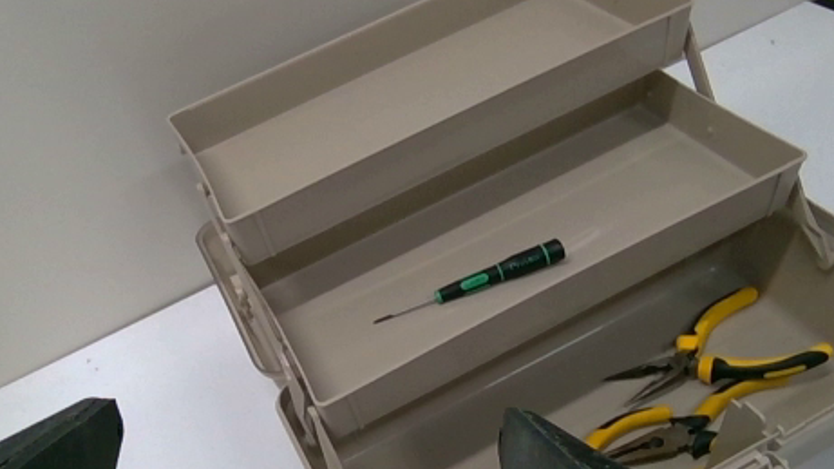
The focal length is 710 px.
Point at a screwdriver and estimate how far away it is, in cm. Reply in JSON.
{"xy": [543, 254], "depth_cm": 51.0}
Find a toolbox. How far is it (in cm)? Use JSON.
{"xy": [503, 116], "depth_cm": 50.7}
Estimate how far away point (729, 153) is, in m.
0.538
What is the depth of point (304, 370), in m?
0.508
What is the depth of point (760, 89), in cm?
77.7
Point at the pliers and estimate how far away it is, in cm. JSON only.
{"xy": [684, 363], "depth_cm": 56.9}
